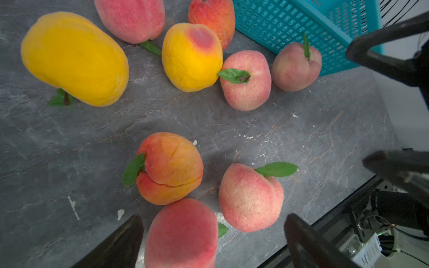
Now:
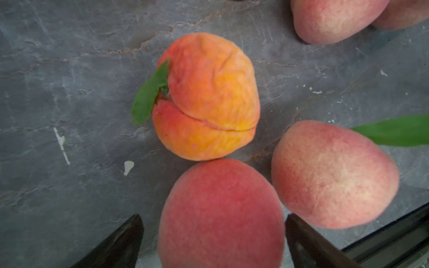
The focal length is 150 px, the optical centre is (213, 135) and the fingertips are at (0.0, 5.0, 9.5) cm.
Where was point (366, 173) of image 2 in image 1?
[256, 197]
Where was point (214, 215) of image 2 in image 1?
[173, 235]
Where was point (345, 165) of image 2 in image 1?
[246, 194]
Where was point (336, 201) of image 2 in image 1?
[245, 215]
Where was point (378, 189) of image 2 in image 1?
[264, 204]
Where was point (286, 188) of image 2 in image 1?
[224, 211]
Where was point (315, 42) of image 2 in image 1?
[240, 110]
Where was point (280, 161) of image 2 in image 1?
[220, 193]
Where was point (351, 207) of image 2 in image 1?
[253, 217]
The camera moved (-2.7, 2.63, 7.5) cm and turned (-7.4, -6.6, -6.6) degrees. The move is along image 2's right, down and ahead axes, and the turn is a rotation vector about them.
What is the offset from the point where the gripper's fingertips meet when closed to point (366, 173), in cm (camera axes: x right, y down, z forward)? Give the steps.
Same point in image 1: (256, 197)
Lens distortion: small
Corrected for the turn = (256, 197) rotated by (7.4, 6.6, 6.6) degrees = (267, 183)
Shift in x = 267 - 366 = -99 px
Pixels from centre = 267 - 213 = 54 px
Depth = (focal length · move right - pixels from centre · move ahead) / shift = (150 · (-2.7) - 54 · 7.5) / (-99) = (-405 - 405) / (-99) = -810 / (-99) = 8.2 cm
Right of the camera = (x - centre x) · depth / focal length = (366 - 213) · 8.2 / 150 = 8.4 cm
Down from the camera = (y - centre y) · depth / focal length = (173 - 135) · 8.2 / 150 = 2.1 cm
Offset = (right, down, depth) - fingertips = (8.4, 2.1, 8.2) - (0.0, 5.0, 9.5) = (8.4, -2.9, -1.3) cm
Would closing now pinch that exact spot? no
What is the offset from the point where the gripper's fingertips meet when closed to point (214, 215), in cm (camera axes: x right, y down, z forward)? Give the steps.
Same point in image 1: (173, 235)
Lens distortion: small
Corrected for the turn = (173, 235) rotated by (7.4, 6.6, 6.6) degrees = (184, 203)
Shift in x = 184 - 214 = -30 px
Pixels from centre = 184 - 213 = -29 px
Depth = (focal length · move right - pixels from centre · move ahead) / shift = (150 · (-2.7) - (-29) · 7.5) / (-30) = (-405 - (-217.5)) / (-30) = -187.5 / (-30) = 6.2 cm
Right of the camera ≈ 0.1 cm
Down from the camera ≈ 3.1 cm
Offset = (right, down, depth) - fingertips = (0.1, 3.1, 6.2) - (0.0, 5.0, 9.5) = (0.1, -1.9, -3.3) cm
Would closing now pinch that exact spot? no
